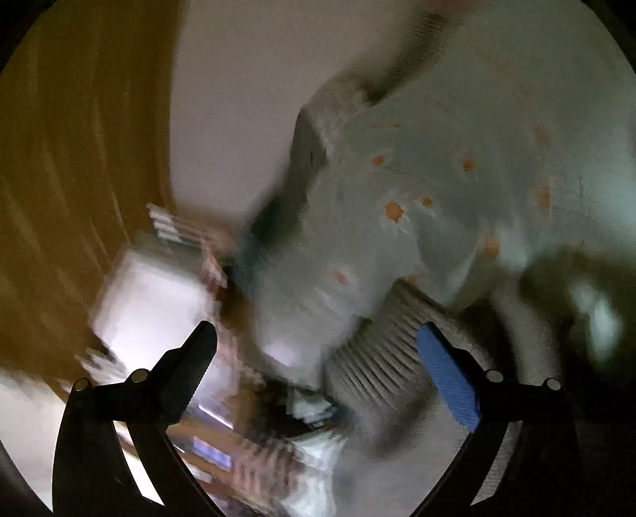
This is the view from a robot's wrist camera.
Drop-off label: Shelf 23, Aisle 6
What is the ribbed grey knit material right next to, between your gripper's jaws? the pale flower-patterned material
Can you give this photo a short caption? Gripper close to knit and floral materials
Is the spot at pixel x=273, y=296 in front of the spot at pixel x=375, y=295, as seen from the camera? no
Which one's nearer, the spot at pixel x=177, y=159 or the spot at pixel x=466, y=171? the spot at pixel x=466, y=171
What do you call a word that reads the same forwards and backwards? a palindrome
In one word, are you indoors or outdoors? indoors
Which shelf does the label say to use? shelf 23
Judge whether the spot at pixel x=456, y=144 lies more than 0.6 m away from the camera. no
